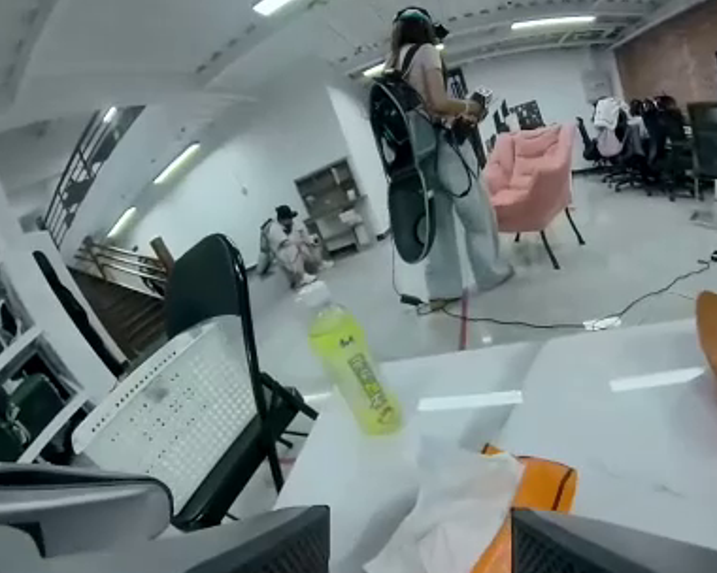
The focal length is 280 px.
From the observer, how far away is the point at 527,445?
246 millimetres

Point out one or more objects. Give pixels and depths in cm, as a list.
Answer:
- tissue pack (472, 558): 12.1 cm

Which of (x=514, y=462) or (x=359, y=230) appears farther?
(x=359, y=230)

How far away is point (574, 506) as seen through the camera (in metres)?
0.162

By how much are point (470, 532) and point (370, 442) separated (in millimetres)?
228

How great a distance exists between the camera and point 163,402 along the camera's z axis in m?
0.438

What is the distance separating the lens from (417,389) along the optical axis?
1.366 feet

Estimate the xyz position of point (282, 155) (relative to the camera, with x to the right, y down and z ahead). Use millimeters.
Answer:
(-1156, -1970, 4366)

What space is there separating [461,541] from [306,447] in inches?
12.24

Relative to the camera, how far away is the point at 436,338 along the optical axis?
1326mm

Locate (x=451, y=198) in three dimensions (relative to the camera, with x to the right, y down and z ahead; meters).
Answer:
(0.459, -0.466, 1.445)

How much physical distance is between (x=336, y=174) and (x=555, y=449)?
4365mm

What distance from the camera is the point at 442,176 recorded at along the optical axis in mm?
1390

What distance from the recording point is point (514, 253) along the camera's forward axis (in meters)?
1.956

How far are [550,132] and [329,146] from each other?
10.061 feet

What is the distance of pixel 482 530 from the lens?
0.138 meters

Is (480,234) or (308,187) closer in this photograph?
(480,234)

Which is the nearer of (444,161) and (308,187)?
(444,161)
